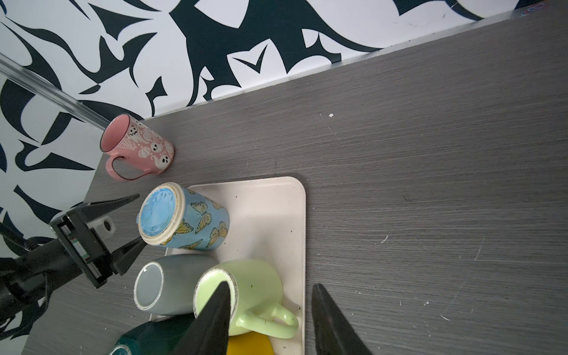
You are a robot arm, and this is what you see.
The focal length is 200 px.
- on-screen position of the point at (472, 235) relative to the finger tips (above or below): Above
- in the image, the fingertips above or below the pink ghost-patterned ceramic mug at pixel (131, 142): Below
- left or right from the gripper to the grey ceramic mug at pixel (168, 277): Left
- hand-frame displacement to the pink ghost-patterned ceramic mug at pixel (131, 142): 11.3 inches to the left, 1.1 inches down, 12.7 inches forward
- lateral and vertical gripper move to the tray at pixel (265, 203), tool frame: 0.7 inches to the left, 4.0 inches down
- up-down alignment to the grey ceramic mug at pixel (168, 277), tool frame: 5.2 inches down
